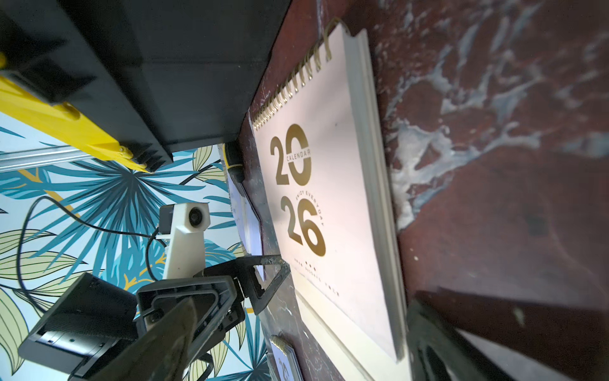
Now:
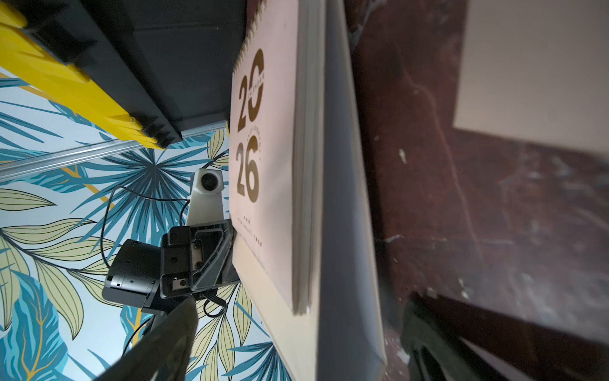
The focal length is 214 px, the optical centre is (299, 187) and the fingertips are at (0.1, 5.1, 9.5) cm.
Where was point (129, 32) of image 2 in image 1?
[136, 64]
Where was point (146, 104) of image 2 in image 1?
[141, 133]
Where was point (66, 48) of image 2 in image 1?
[55, 86]
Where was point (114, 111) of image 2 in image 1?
[101, 140]
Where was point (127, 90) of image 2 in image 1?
[122, 122]
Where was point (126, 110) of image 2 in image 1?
[116, 140]
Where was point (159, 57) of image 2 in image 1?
[166, 89]
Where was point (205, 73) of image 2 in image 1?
[214, 103]
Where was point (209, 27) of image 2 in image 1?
[229, 64]
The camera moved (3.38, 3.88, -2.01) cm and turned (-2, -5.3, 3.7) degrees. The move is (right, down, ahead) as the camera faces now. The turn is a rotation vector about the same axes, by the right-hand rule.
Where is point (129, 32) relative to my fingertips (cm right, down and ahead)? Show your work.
Same point in image 1: (136, 64)
Lens distortion: small
With the camera's turn undone = (136, 64) rotated by (2, 5.3, -3.7) degrees = (155, 72)
Disparity in y = 72 − 32 = 40 px
Pixels from centre = 72 − 187 = -115 px
Depth = (focal length × move down − pixels from centre × move ahead) ÷ disparity = (214 × 3.88 − (-115) × (-2.01)) ÷ 40 = (830.32 − 231.15) ÷ 40 = 599.17 ÷ 40 = 15.0 cm
Right of the camera ≈ -11.9 cm
Down from the camera ≈ -10.2 cm
Offset = (right, down, depth) − fingertips = (-11.9, -10.2, 15.0) − (0.1, 5.1, 9.5) = (-12.0, -15.3, 5.5) cm
If I closed now, would that point be between the fingertips? no
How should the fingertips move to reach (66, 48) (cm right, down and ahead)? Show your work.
Same point in image 1: (55, 86)
Lens distortion: small
With the camera's turn undone = (55, 86) rotated by (2, 5.3, -3.7) degrees = (88, 101)
Disparity in y = 101 − 48 = 53 px
Pixels from centre = 101 − 187 = -86 px
Depth = (focal length × move down − pixels from centre × move ahead) ÷ disparity = (214 × 3.88 − (-86) × (-2.01)) ÷ 53 = (830.32 − 172.86) ÷ 53 = 657.46 ÷ 53 = 12.4 cm
Right of the camera ≈ -13.6 cm
Down from the camera ≈ -7.5 cm
Offset = (right, down, depth) − fingertips = (-13.6, -7.5, 12.4) − (0.1, 5.1, 9.5) = (-13.7, -12.6, 2.9) cm
If I closed now, would that point be between the fingertips? no
